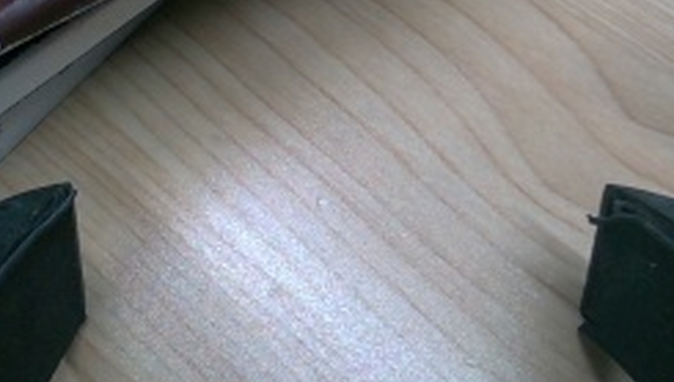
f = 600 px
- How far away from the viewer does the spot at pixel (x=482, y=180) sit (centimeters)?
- 11.5 cm from the camera.
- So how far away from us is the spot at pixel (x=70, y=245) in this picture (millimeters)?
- It's 78 mm away.
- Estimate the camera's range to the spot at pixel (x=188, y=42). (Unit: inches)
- About 4.9 in.
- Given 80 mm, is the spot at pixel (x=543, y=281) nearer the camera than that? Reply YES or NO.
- NO
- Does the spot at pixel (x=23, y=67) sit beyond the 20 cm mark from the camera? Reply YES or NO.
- NO
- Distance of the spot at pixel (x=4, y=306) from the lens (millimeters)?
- It's roughly 62 mm from the lens.
